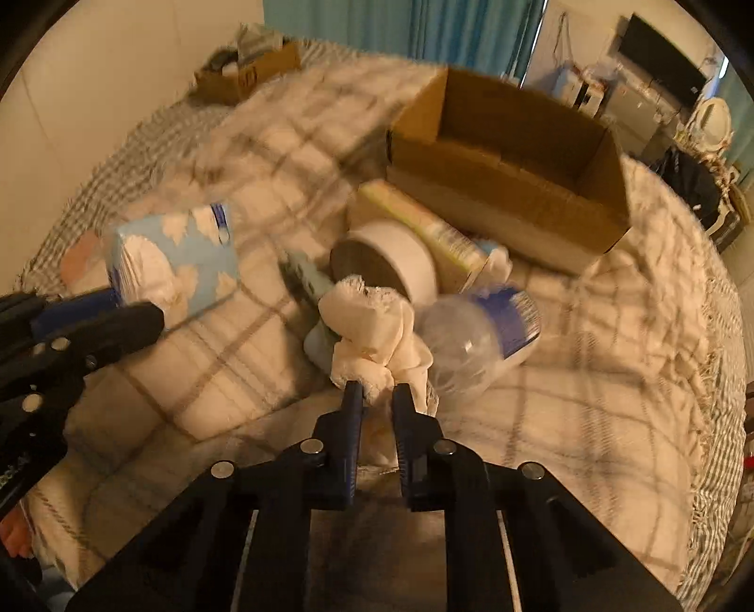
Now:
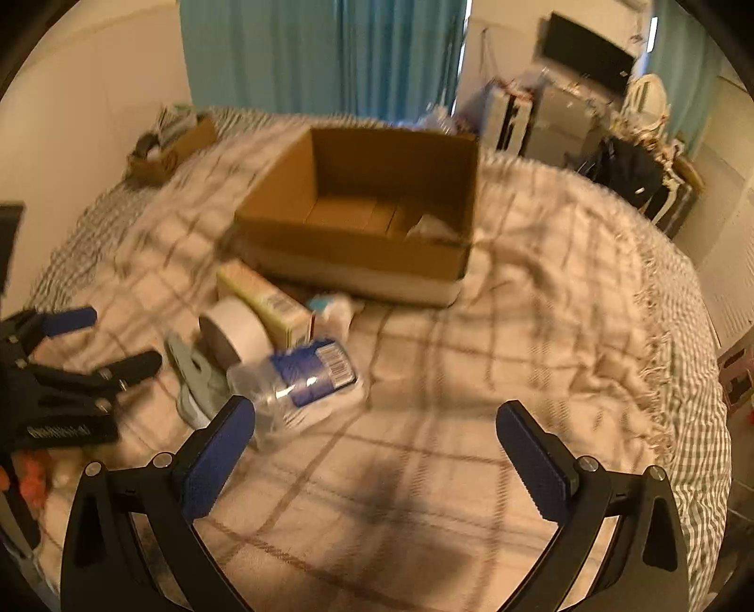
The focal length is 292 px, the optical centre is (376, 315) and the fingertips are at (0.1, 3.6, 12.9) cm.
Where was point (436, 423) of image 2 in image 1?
[595, 385]
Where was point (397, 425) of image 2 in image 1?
[569, 383]
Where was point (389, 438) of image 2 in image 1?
[570, 394]
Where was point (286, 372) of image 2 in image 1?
[497, 317]
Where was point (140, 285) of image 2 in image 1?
[244, 191]
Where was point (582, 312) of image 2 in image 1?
[671, 311]
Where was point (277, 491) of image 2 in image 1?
[494, 451]
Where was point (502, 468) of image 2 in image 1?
[649, 428]
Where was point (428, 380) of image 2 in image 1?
[582, 343]
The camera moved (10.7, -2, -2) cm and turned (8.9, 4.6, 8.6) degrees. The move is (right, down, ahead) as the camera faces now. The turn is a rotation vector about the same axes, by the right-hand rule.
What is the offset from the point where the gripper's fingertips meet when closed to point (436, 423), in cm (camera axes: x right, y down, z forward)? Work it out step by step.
In image 1: (595, 385)
Lens distortion: too large to triangulate
Depth ≈ 17.6 cm
Right of the camera ≈ 3.8 cm
Down from the camera ≈ 7.0 cm
From the fingertips = (right, down, depth) - fingertips = (3.8, 7.0, 17.6) - (0.1, 3.6, 12.9) = (3.7, 3.4, 4.7) cm
Would closing now pinch that exact spot? no
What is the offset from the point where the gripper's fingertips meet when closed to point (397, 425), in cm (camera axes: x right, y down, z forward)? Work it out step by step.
In image 1: (569, 383)
Lens distortion: too large to triangulate
Depth ≈ 17.9 cm
Right of the camera ≈ 1.4 cm
Down from the camera ≈ 7.1 cm
From the fingertips = (right, down, depth) - fingertips = (1.4, 7.1, 17.9) - (0.1, 3.6, 12.9) = (1.3, 3.5, 5.0) cm
Would closing now pinch that exact spot? no
